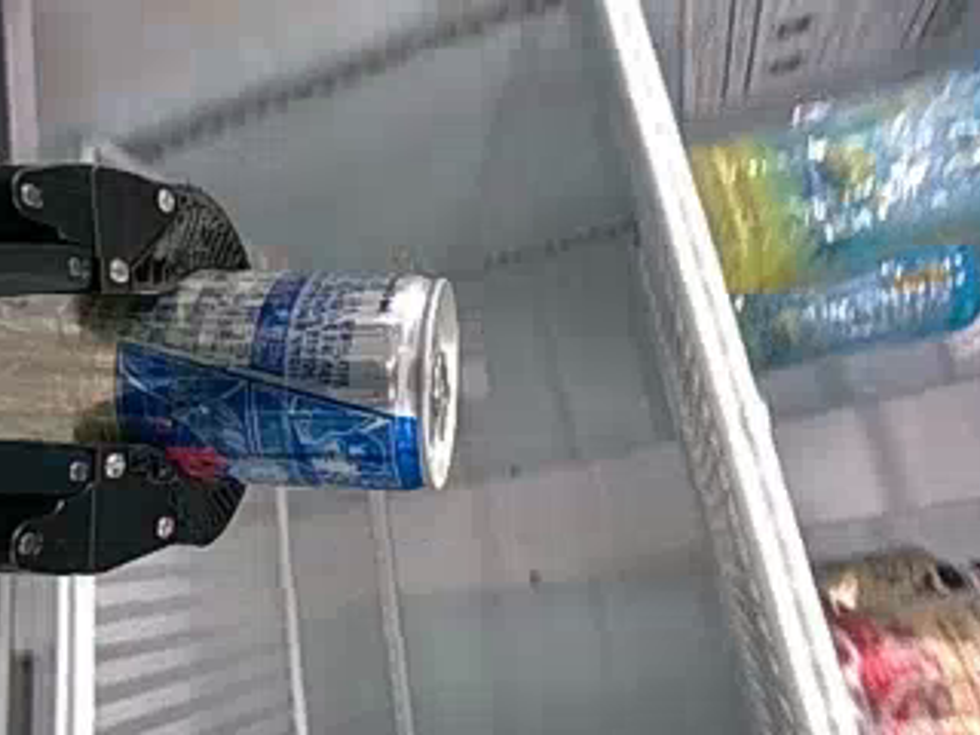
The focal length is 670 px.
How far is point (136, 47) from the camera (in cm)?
32.5
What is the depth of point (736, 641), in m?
0.509
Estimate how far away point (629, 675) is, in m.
0.530
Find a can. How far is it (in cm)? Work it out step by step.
Location: (277, 375)
Opposite edges: (176, 460), (183, 282)
Size in pixels = √((183 − 176)² + (460 − 282)²) = 178 px
True size ≈ 4.1 cm
Depth = focal length × true size / size in pixels = 670 × 4.1 / 178 = 15.4 cm
